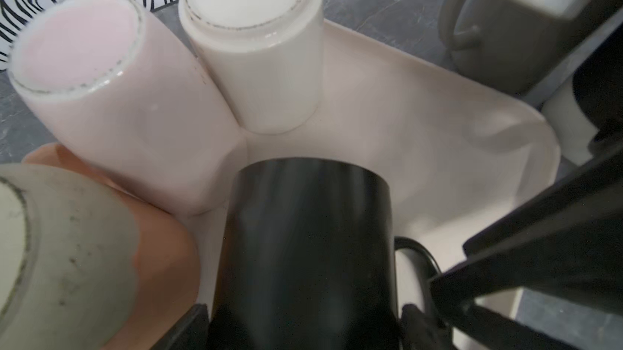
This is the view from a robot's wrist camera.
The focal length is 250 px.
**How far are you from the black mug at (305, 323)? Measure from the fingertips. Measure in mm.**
21

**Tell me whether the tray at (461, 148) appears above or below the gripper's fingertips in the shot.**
above

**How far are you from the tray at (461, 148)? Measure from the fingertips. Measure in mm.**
160

